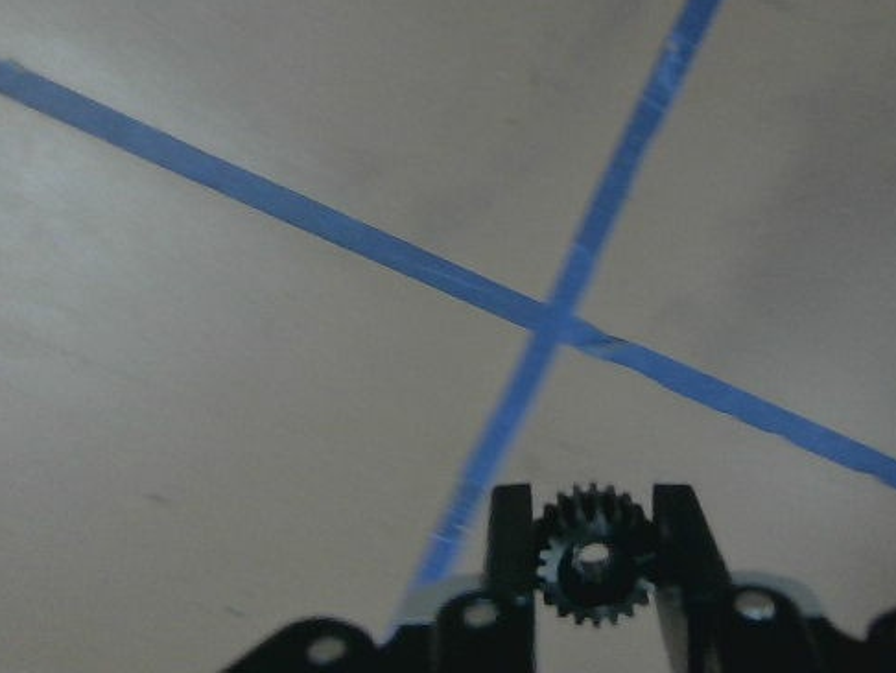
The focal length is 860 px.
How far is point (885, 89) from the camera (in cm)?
25.9
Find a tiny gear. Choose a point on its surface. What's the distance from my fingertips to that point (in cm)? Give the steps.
Where the fingertips would meet: pixel (592, 539), depth ≈ 16.0 cm
Tiny gear: pixel (596, 544), depth ≈ 13.8 cm
Forward = object depth − fingertip depth = 13.8 − 16.0 = -2.2 cm
Right of the fingertips ≈ -0.1 cm
Down from the fingertips ≈ -0.7 cm
Total distance = √(forward² + right² + down²) = √((-2.2)² + (-0.1)² + (-0.7)²) = 2.3 cm
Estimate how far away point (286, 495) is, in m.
0.277
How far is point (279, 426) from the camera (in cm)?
27.3
